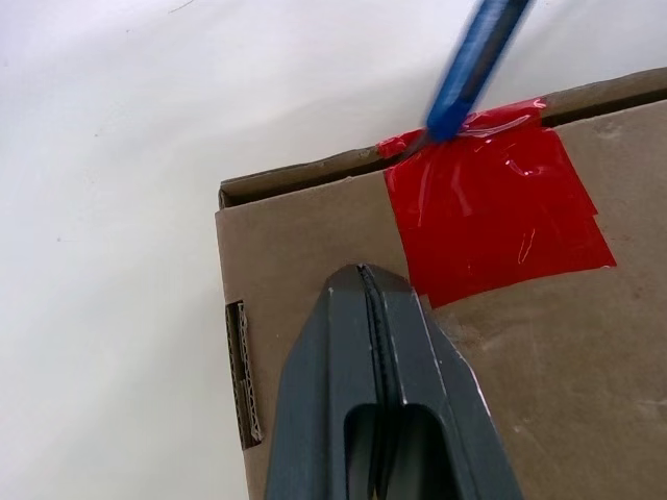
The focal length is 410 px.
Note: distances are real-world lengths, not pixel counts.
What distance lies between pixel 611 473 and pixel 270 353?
0.074 m

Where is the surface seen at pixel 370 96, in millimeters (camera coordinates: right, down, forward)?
(18, -69, 180)

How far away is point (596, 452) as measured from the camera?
8.1 cm

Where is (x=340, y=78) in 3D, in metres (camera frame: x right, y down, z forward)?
(0.005, -0.079, 0.186)

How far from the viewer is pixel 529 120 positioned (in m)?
0.110

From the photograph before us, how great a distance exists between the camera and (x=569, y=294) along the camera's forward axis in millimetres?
95

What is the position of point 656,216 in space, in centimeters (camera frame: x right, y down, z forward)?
(7.8, -0.9, 9.6)

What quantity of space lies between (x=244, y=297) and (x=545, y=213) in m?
0.077

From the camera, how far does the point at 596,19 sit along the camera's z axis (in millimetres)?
177

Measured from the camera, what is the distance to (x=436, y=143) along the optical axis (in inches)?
4.31

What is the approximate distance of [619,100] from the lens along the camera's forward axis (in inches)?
4.36

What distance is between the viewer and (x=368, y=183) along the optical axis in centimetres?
10.9

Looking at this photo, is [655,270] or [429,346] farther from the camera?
[655,270]

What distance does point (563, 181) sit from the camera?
0.339 ft

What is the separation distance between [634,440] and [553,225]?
49mm

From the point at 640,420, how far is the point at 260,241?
9.2 cm

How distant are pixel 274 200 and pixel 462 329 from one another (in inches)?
2.23

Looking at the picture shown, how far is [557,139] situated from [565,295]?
0.043m

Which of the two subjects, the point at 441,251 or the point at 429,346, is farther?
the point at 441,251

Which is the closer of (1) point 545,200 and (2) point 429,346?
(2) point 429,346

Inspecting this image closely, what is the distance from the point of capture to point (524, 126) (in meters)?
0.110
